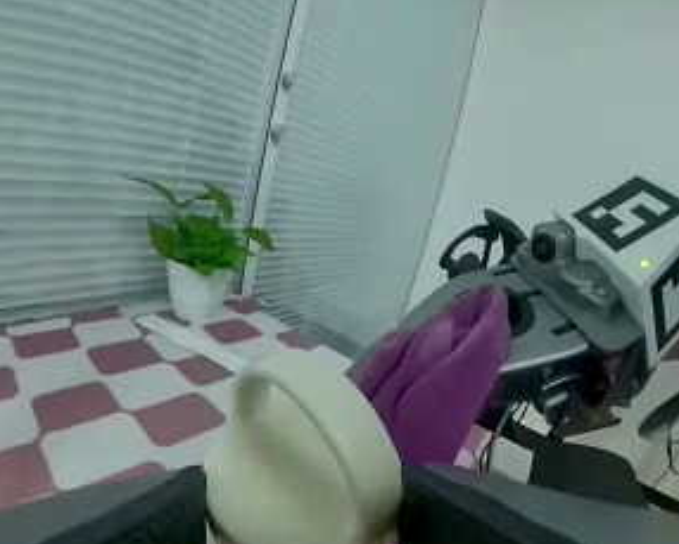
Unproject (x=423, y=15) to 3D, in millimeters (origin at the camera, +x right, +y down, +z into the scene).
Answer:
(289, -841, 1043)

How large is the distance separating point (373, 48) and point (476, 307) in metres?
0.937

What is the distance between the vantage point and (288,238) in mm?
852

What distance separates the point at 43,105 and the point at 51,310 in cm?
29.3

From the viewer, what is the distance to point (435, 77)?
1.238 metres

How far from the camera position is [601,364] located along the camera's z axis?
17.4 cm

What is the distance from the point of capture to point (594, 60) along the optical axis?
1.244m

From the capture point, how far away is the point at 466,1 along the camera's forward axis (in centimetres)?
127.3

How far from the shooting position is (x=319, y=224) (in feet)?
3.069

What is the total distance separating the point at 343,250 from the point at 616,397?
928 mm

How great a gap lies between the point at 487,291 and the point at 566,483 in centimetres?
95.3

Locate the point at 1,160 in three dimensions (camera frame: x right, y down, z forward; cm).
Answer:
(-42.3, -15.0, 33.3)

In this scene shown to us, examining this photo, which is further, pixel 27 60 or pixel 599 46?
pixel 599 46

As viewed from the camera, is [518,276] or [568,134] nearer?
[518,276]

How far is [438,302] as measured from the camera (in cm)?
23.7

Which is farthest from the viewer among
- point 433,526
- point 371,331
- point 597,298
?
point 371,331

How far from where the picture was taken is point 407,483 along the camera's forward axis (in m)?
0.084

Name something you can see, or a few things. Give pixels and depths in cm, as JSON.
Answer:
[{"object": "red-and-white checked table", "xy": [53, 412], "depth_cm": 27.3}, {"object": "cream drink container", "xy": [300, 495], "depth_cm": 7.6}, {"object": "small potted plant", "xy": [200, 248], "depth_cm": 50.7}]
